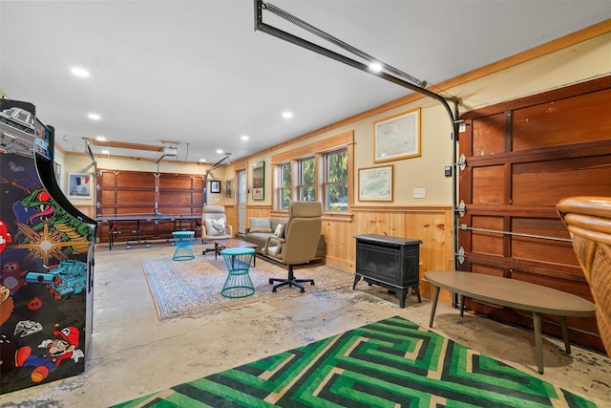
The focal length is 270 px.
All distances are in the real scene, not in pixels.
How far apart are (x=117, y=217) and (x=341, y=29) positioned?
7.84 metres

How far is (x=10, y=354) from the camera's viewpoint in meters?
1.64

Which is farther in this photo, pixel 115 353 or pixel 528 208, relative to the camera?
pixel 528 208

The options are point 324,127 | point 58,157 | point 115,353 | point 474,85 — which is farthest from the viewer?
point 58,157

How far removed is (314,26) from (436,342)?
9.07ft

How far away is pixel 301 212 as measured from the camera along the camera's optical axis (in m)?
3.48

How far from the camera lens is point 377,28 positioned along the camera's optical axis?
7.22 feet

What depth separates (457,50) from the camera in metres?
2.51

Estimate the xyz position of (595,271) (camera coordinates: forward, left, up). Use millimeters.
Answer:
(739, -783, -183)

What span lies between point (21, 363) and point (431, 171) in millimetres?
3929

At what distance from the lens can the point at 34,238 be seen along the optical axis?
5.66ft

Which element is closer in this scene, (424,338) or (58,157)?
(424,338)

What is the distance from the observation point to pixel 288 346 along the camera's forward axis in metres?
2.19

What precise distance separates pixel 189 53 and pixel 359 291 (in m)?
3.29

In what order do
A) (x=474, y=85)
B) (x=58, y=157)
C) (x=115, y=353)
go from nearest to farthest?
(x=115, y=353) < (x=474, y=85) < (x=58, y=157)

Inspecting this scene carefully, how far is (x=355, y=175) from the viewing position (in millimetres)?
4477

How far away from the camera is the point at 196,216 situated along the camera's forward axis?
8289mm

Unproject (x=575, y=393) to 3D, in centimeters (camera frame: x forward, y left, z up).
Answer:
(166, -164, -115)

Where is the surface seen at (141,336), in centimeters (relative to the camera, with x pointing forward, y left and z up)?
(235, 141, -114)

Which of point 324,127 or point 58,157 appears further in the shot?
point 58,157

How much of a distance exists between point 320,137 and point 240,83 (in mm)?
2321

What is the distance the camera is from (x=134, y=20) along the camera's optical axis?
2109 millimetres

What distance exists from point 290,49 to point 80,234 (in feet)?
7.36
